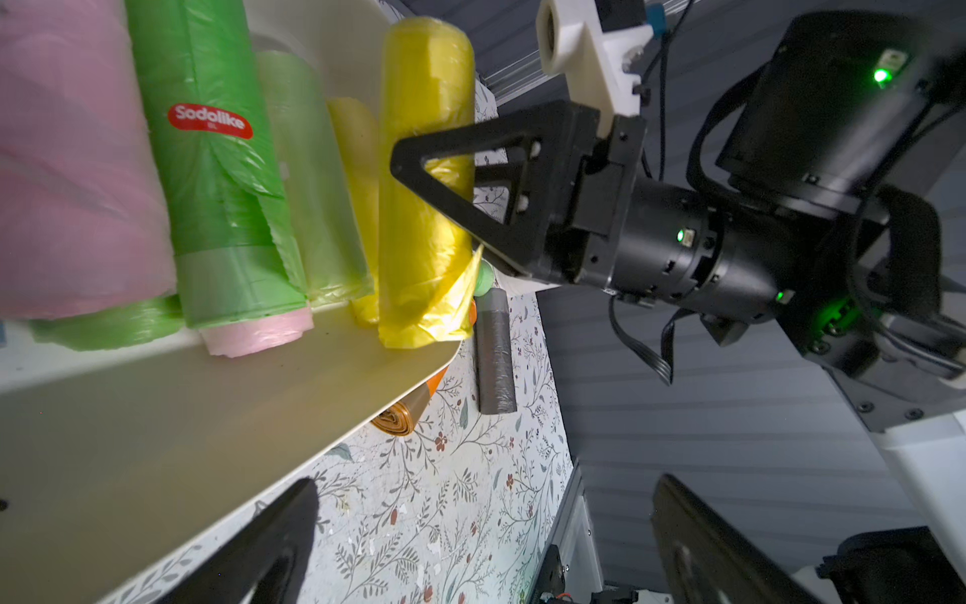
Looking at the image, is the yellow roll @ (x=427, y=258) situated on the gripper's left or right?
left
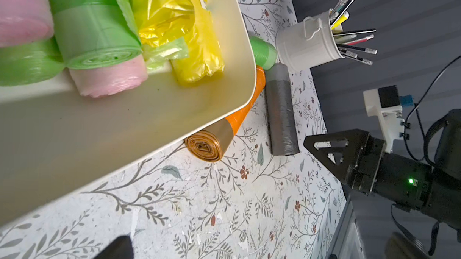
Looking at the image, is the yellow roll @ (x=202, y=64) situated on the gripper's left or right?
left
